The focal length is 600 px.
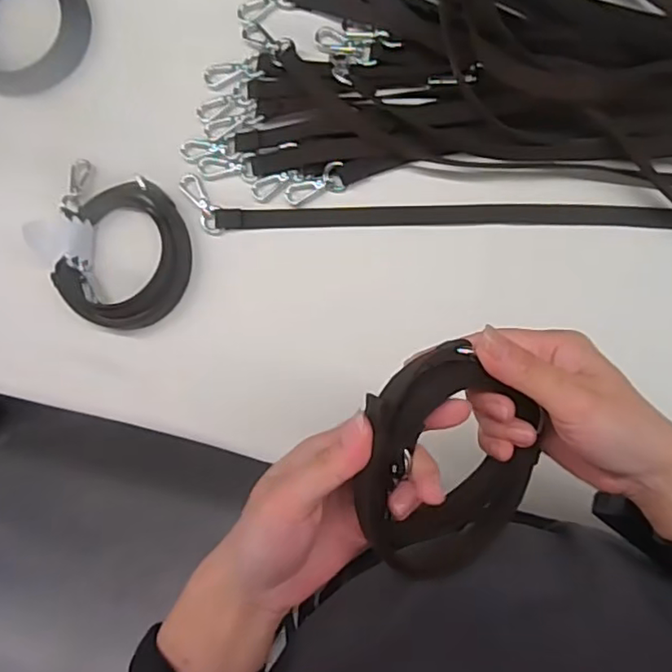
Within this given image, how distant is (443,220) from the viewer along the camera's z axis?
514 millimetres

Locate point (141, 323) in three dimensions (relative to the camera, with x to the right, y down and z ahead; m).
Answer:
(-0.159, -0.008, 0.537)

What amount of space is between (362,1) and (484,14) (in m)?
0.112

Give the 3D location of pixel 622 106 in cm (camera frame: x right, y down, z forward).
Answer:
(21.5, -16.9, 43.4)

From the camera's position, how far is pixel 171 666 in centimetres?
30.6

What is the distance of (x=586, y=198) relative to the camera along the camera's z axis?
465 millimetres

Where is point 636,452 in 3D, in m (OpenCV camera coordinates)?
(0.149, 0.057, 0.273)

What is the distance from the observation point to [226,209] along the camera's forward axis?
1.756ft

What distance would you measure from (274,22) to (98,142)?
0.185 m

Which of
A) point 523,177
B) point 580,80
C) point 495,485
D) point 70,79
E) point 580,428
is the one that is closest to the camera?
point 580,428

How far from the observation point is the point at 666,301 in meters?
0.459

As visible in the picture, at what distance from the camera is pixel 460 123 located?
1.527 ft

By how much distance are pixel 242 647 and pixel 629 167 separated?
41.4cm

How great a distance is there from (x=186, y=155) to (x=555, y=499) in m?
0.417

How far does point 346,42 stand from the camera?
0.524m

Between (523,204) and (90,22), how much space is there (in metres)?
0.416

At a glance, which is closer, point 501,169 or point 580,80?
point 580,80

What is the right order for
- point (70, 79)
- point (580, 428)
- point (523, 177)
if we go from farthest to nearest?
point (70, 79) → point (523, 177) → point (580, 428)

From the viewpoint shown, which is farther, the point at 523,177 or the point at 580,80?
the point at 523,177

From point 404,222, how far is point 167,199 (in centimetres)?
20.1

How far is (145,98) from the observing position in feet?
1.866

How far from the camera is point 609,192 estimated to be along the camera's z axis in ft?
1.490
